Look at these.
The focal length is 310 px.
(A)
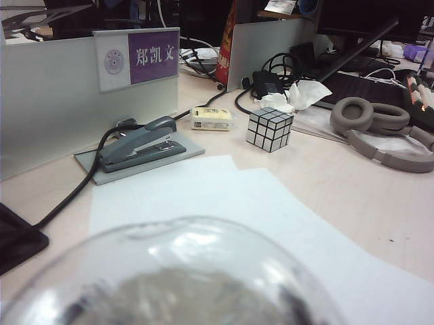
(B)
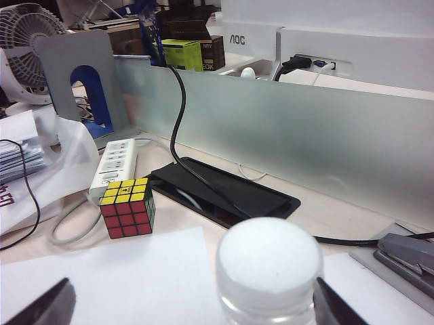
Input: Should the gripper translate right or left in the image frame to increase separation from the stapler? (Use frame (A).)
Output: right
